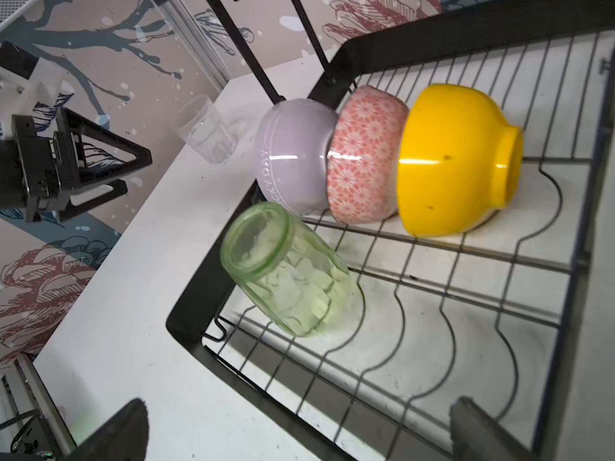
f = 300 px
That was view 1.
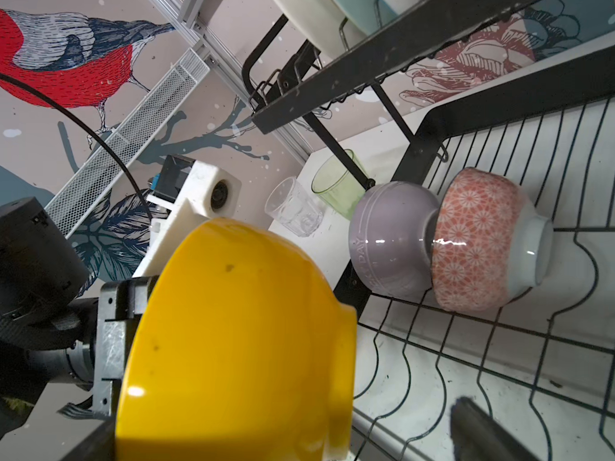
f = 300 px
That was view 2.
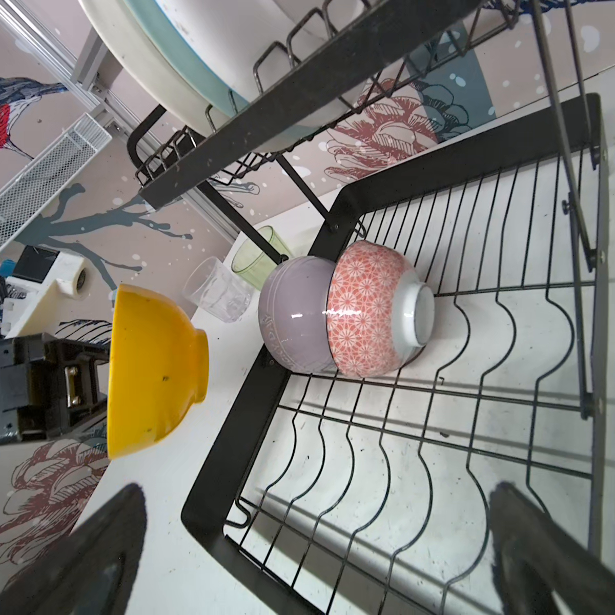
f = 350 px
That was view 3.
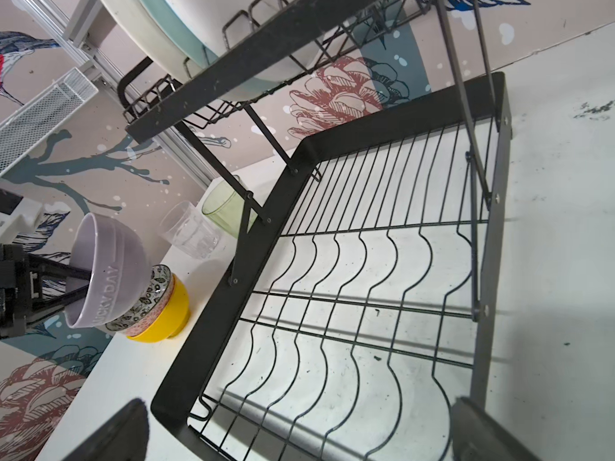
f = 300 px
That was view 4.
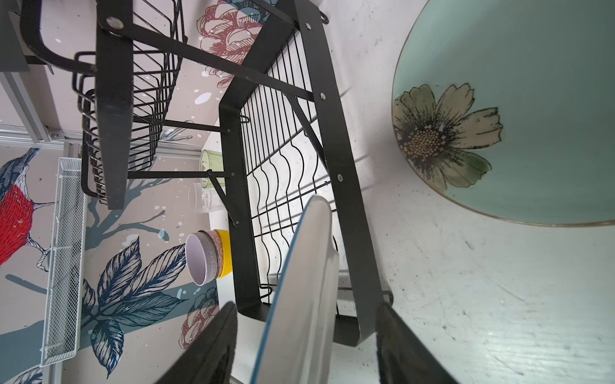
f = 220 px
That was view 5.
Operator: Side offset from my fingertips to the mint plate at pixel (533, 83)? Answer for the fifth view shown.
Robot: Right 0.168 metres.
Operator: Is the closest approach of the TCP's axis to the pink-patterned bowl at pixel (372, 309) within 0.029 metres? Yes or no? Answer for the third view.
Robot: No.
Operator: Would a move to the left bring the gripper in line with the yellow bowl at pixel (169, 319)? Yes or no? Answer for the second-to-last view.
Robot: Yes.
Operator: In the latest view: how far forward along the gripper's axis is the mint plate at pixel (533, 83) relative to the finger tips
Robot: Approximately 0.110 metres.
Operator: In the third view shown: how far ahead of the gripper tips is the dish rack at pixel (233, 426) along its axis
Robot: Approximately 0.192 metres.
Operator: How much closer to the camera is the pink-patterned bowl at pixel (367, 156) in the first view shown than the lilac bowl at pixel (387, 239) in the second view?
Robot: 0.043 metres.
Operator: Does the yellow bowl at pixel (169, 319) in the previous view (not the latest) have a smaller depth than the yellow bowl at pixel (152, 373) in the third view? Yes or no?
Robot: No.
